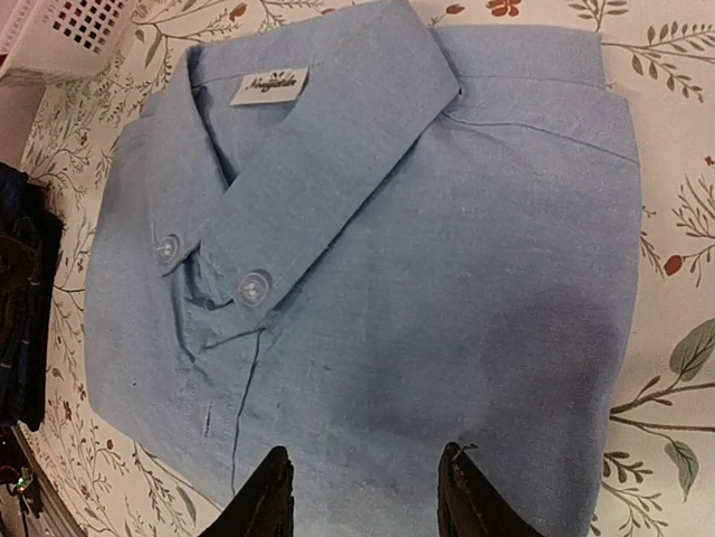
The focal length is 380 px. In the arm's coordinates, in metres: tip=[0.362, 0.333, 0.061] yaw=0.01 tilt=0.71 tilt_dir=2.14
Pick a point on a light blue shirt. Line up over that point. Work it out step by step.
Light blue shirt: at (361, 274)
Spot straight below the gripper: (385, 444)
Error right in the picture ≈ -0.006 m
Error up in the picture ≈ 0.052 m
Picture right, in the arm's axes = (cos(yaw), sin(yaw)) = (cos(0.01), sin(0.01)) = (1.000, 0.010)
Picture up, in the arm's axes = (-sin(yaw), cos(yaw)) = (-0.010, 1.000)
Move = error right · picture right + error up · picture up = -0.006 · (1.000, 0.010) + 0.052 · (-0.010, 1.000) = (-0.007, 0.052) m
Goal = tip + move = (0.362, 0.333) + (-0.007, 0.052) = (0.355, 0.385) m
Distance to move = √((-0.007)² + 0.052²) = 0.052 m
Lined up before moving (within 0.02 m)? 0.052 ≥ 0.02, so no
